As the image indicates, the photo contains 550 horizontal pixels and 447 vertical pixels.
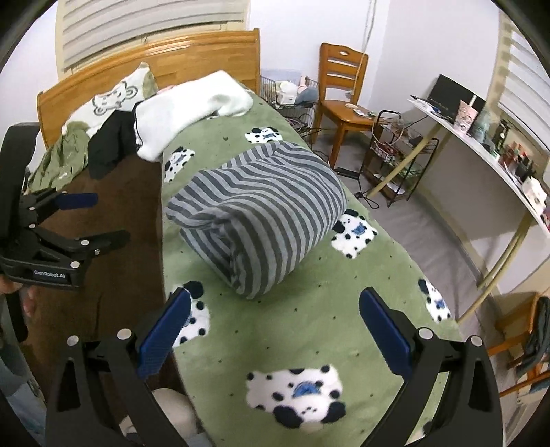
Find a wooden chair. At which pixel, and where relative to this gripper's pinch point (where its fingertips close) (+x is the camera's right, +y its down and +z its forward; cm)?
[342,111], offset (45.8, -81.7, 106.6)

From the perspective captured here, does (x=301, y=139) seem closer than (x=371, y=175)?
Yes

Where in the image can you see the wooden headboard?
(155, 58)

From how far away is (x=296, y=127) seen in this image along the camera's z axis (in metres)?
1.244

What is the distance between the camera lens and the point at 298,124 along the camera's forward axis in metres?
1.266

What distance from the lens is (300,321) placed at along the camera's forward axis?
0.243m

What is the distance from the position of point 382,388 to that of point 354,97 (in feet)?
5.902

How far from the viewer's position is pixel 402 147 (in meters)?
1.148

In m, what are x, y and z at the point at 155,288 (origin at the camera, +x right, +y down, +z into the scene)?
(-0.242, 0.120, 0.373)

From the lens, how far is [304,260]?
11.79 inches

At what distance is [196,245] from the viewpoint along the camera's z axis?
307mm

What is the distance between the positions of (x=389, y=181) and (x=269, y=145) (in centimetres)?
102.3

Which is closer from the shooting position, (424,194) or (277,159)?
(277,159)

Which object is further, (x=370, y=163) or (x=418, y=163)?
(x=370, y=163)

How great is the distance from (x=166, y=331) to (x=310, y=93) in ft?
4.226

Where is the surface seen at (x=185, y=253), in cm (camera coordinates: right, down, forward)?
(-14.3, 3.9, 32.0)

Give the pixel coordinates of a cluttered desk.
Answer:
(481, 138)

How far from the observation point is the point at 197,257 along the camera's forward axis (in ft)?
1.024

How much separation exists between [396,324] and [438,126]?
1.154 meters

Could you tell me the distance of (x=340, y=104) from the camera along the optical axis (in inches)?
50.81
